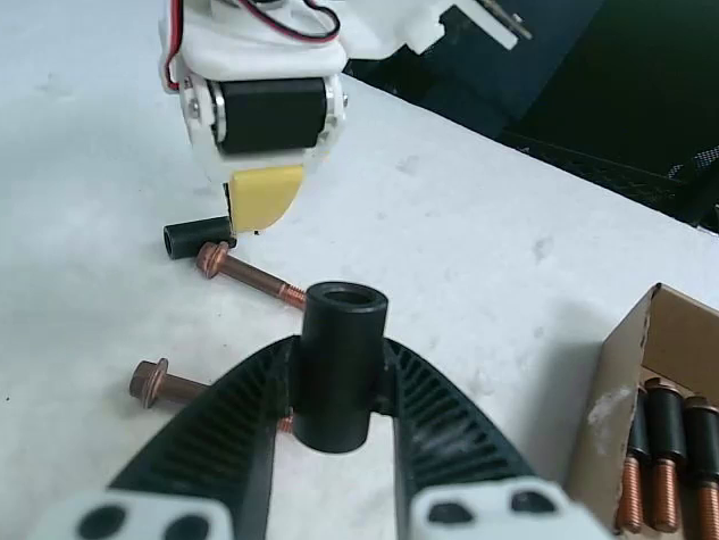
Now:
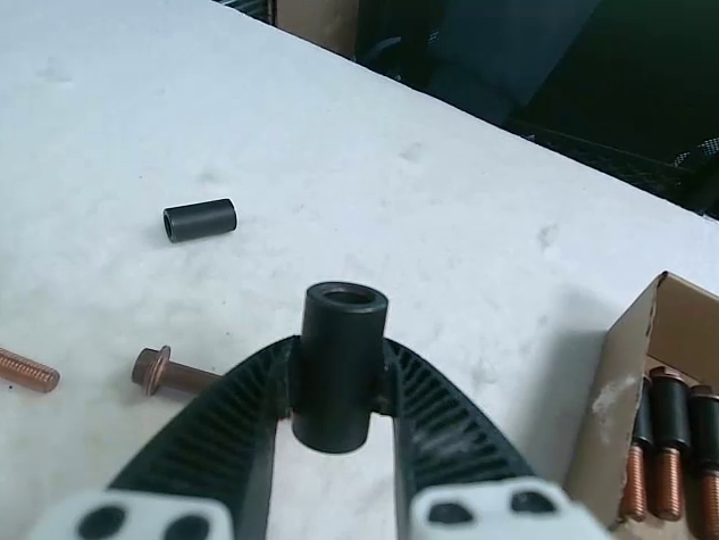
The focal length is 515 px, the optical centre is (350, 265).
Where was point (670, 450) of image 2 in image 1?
[666, 462]
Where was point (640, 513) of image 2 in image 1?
[636, 524]
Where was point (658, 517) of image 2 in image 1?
[654, 529]
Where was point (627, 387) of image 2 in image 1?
[622, 398]
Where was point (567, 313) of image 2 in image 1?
[562, 324]
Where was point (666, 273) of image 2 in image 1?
[659, 285]
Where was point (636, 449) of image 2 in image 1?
[632, 460]
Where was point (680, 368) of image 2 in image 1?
[676, 379]
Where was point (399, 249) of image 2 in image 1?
[395, 261]
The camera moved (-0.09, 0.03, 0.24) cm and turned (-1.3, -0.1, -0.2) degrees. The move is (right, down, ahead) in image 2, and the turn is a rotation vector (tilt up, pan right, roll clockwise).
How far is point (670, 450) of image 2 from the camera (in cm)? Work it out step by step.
Same point in image 1: (666, 462)
Lens distortion: small
With the camera's turn undone = (666, 462) rotated by (1.3, 0.1, 0.2) degrees = (664, 450)
Shift in x = 664 - 670 = -6 px, too small to triangulate
Depth by eye ≈ 22.4 cm
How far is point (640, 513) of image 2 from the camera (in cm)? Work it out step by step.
Same point in image 1: (636, 524)
Lens distortion: small
With the camera's turn undone = (636, 524) rotated by (1.3, 0.1, 0.2) degrees = (633, 511)
Shift in x = 633 - 640 = -7 px, too small to triangulate
Depth by eye ≈ 20.6 cm
